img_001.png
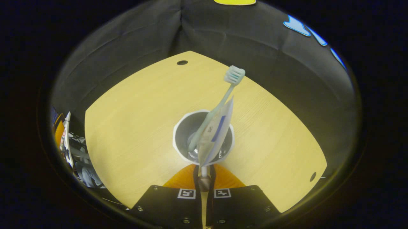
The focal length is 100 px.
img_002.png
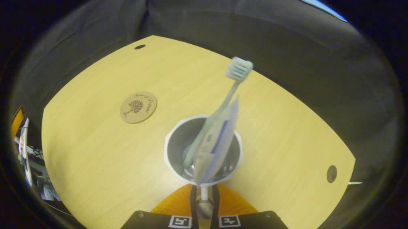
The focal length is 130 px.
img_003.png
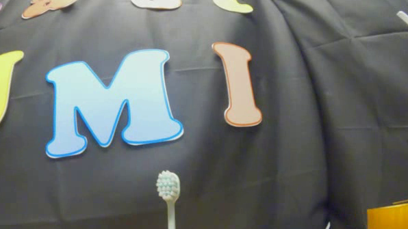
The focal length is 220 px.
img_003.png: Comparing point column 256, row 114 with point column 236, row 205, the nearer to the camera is point column 236, row 205.
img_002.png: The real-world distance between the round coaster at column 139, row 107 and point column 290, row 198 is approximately 38 centimeters.
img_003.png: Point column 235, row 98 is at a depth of 75 centimeters.
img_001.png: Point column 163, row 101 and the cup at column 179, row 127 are 20 centimeters apart.
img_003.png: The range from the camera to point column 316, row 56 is 90 centimeters.
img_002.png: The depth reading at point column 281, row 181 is 18 centimeters.
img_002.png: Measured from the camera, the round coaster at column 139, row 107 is 26 centimeters away.
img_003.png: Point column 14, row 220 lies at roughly 37 centimeters from the camera.
